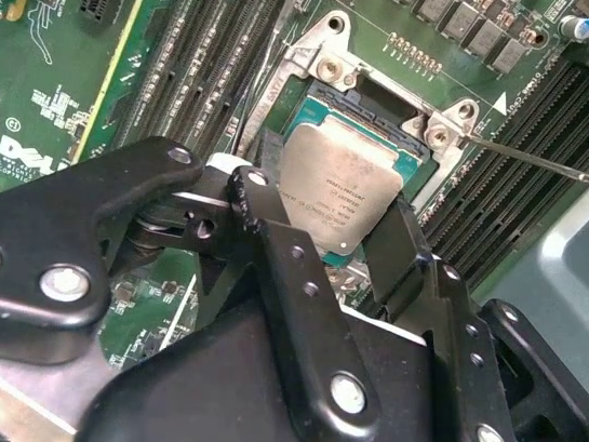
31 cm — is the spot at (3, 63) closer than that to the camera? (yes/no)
Yes.

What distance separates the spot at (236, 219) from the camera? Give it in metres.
It's roughly 0.103 m from the lens.

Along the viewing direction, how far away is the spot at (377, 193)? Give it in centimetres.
Approximately 14.7 cm.

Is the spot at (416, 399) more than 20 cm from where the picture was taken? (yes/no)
No.

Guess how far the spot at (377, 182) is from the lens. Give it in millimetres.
I'd say 144 mm.

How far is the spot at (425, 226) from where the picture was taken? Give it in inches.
Roughly 7.0 in from the viewpoint.

